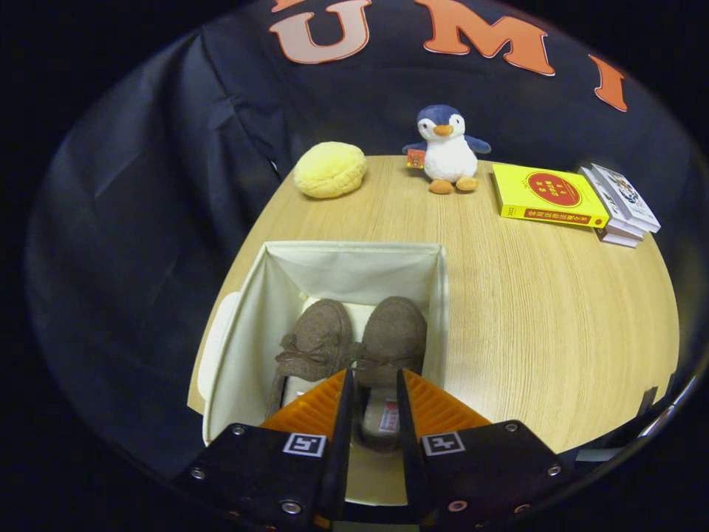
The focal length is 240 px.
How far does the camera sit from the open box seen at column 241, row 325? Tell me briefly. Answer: Around 0.210 m.
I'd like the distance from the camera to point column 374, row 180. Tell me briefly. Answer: 0.557 m, roughly.
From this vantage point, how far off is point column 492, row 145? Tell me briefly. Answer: Somewhere near 0.543 m.
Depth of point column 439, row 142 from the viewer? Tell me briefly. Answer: 0.421 m.
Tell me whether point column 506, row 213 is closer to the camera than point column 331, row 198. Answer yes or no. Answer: Yes.
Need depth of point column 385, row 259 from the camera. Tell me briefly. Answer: About 0.231 m.
